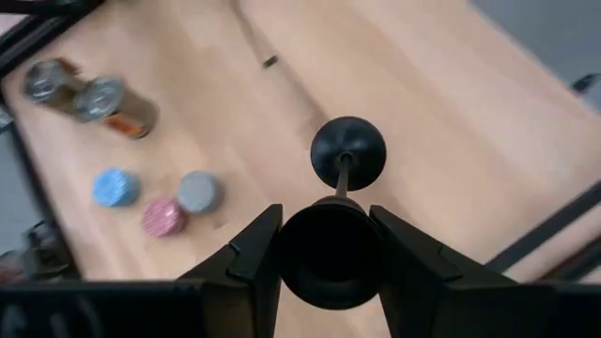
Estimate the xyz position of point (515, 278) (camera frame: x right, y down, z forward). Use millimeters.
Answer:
(279, 144, 390)

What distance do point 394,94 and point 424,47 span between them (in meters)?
0.062

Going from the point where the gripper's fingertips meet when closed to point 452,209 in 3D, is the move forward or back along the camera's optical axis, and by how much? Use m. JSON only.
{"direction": "forward", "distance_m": 0.176}

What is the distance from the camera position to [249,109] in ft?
1.681

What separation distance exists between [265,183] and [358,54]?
238 mm

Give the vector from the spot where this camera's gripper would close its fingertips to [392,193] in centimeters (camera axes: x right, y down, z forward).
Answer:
(8.1, 0.8, 18.9)

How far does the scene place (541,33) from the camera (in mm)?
459

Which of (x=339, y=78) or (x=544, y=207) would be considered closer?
(x=544, y=207)

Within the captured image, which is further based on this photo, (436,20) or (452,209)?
(436,20)

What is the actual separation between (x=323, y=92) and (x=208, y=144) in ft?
0.838

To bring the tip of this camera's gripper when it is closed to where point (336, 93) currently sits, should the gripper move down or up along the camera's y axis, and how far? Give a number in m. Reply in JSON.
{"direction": "up", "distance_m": 0.098}

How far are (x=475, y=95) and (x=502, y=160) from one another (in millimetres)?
69

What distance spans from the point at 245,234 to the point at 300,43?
316 millimetres

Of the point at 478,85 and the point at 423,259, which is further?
the point at 478,85

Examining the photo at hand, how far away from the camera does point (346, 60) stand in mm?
337

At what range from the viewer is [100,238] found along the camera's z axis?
51.1 centimetres

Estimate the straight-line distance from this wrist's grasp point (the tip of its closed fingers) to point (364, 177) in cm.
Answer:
8.2

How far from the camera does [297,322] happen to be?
426 mm

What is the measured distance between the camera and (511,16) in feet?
1.549

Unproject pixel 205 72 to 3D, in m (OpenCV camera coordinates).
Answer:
(-0.169, -0.169, 0.544)

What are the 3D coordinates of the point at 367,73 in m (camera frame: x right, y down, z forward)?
(0.074, -0.101, 0.329)

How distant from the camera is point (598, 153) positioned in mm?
271

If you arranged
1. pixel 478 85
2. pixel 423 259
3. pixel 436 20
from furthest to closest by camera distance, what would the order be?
pixel 436 20
pixel 478 85
pixel 423 259

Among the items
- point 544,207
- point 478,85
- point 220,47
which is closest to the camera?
point 544,207

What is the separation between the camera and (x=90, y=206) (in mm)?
528

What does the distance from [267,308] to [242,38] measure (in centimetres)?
54.8

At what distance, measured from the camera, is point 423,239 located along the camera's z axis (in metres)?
0.079
